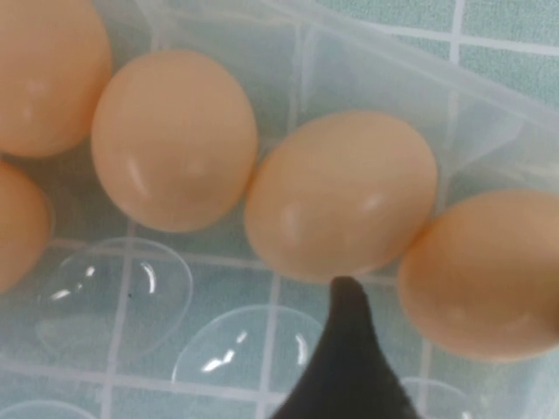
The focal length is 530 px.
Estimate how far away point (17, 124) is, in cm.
13.9
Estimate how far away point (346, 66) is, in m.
0.172
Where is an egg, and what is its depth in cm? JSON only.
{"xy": [480, 271], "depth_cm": 13.0}
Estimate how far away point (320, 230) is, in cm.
13.7
